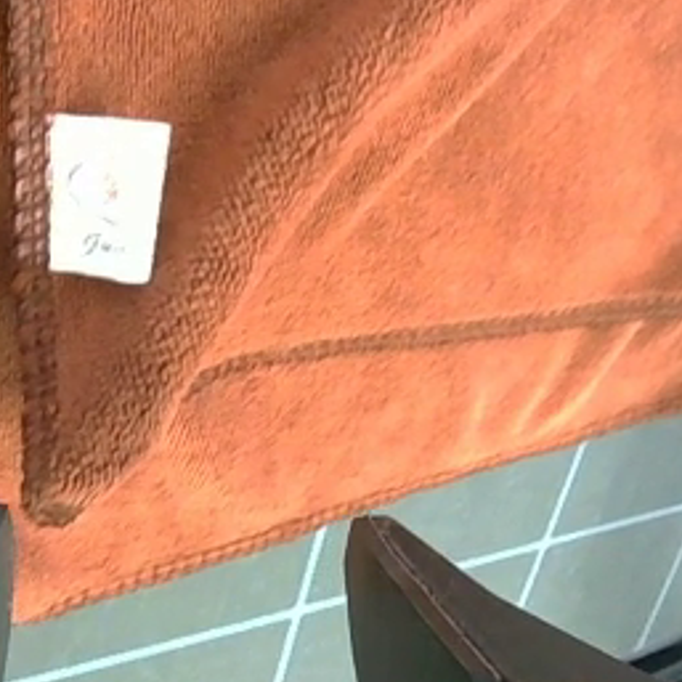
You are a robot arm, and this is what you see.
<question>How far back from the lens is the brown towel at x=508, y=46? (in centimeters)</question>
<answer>19.7 cm.</answer>
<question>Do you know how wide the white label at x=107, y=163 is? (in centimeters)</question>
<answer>1.7 cm.</answer>
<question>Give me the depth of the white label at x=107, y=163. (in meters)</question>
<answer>0.160 m.</answer>
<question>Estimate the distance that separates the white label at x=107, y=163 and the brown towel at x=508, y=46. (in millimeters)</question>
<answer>87 mm.</answer>
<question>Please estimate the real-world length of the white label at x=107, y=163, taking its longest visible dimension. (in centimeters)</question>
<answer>2.4 cm.</answer>
